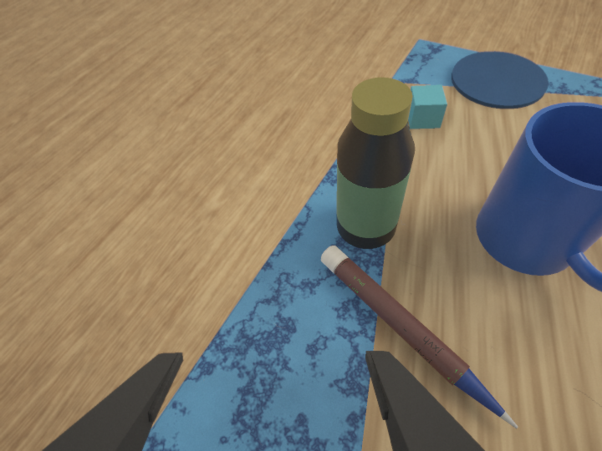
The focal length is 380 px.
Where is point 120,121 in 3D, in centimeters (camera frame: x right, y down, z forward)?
(-88.2, -51.0, 184.0)

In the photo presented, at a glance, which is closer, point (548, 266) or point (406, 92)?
point (406, 92)

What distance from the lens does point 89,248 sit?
1.425 meters

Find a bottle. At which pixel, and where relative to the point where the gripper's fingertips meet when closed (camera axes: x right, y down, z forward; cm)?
[374, 163], offset (5.0, -8.7, 4.8)

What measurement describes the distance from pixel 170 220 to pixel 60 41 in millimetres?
1714

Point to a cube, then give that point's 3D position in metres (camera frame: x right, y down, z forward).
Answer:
(427,107), at (0.106, -0.099, 0.316)

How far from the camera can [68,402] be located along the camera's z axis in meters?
1.115

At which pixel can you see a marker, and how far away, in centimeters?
(411, 330), 22.1 centimeters

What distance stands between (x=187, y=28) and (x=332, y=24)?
88.2cm

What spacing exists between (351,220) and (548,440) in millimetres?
160

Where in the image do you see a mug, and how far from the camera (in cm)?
(547, 201), 20.0 cm

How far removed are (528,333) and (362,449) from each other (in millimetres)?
122

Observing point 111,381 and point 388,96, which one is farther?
point 111,381

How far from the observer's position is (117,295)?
130.5cm

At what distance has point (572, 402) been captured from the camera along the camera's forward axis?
207mm

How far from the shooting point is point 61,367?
3.857ft

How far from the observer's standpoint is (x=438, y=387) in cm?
21.6

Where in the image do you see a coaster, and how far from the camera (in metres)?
(499,79), 0.360 metres

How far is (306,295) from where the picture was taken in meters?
0.255

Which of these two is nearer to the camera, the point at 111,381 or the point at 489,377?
the point at 489,377

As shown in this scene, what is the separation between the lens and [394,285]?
0.253 meters

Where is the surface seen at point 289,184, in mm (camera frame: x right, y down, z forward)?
(-46, -165, 1530)
